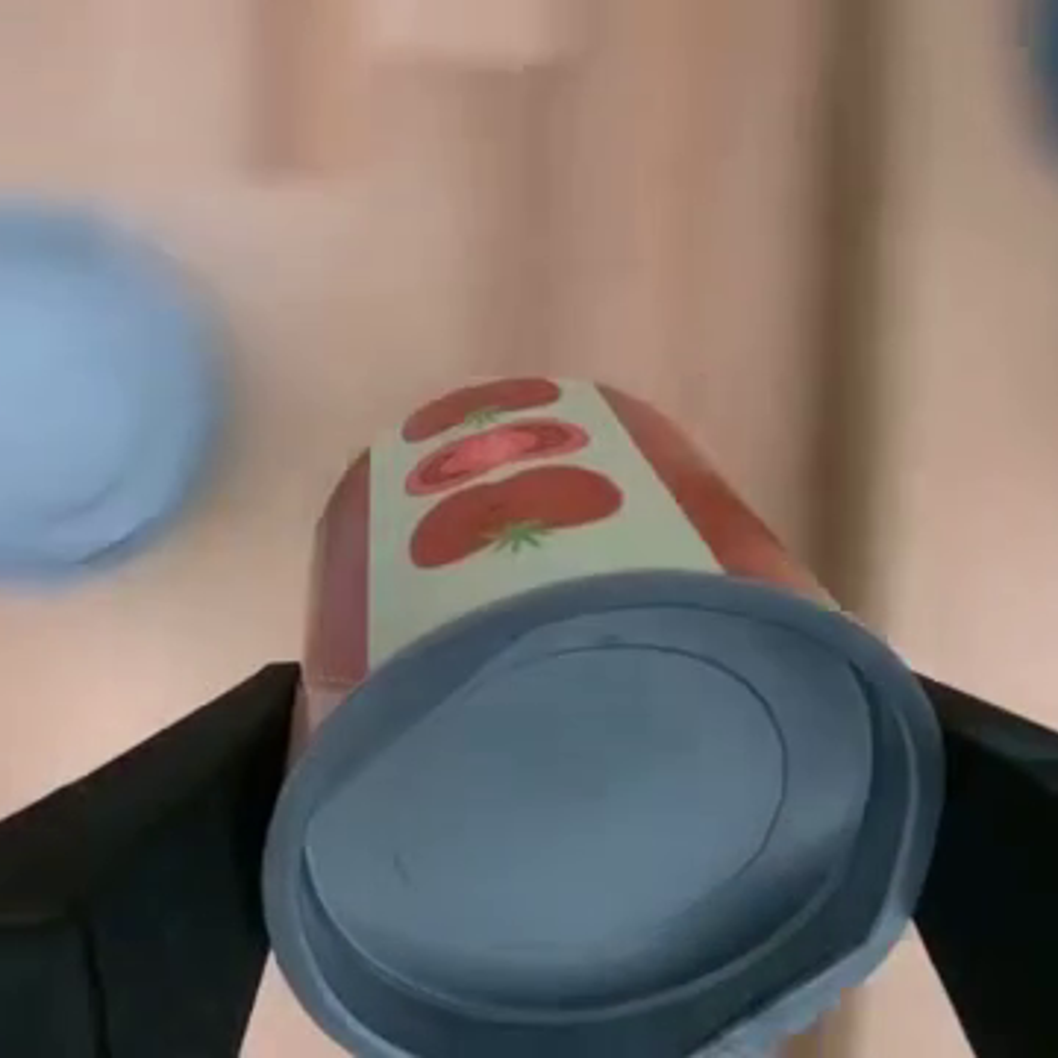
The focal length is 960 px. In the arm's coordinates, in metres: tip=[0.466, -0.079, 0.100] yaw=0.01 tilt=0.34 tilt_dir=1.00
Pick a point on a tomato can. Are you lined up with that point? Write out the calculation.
Tomato can: pixel (559, 692)
Where the gripper would land: (595, 698)
Gap right in the image ~ -0.011 m
Gap up in the image ~ 0.007 m
Image right, in the arm's axes = (cos(yaw), sin(yaw)) = (cos(0.01), sin(0.01)) = (1.000, 0.010)
Image up, in the arm's axes = (-sin(yaw), cos(yaw)) = (-0.010, 1.000)
Move = gap right * image right + gap up * image up = -0.011 * (1.000, 0.010) + 0.007 * (-0.010, 1.000) = (-0.011, 0.007) m
New position = tip + move = (0.466, -0.079) + (-0.011, 0.007) = (0.455, -0.072) m
Distance to move = sqrt((-0.011)**2 + 0.007**2) = 0.013 m
Lined up (within 0.02 m)? 0.013 < 0.02, so yes
